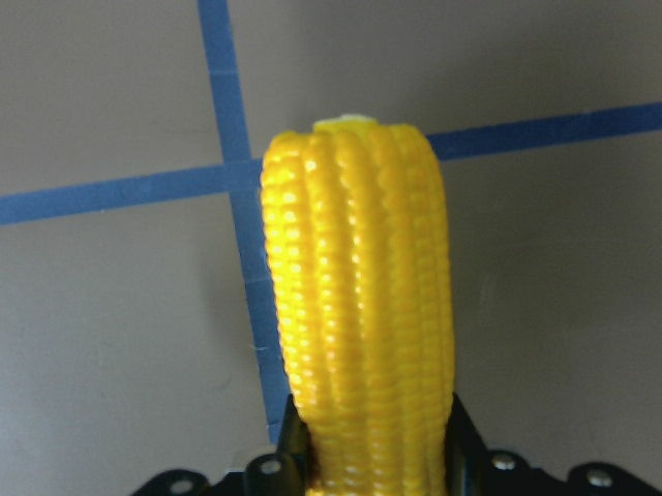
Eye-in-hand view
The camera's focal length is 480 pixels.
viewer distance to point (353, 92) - 16.3 cm
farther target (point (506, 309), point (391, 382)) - point (506, 309)
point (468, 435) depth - 12.7 cm
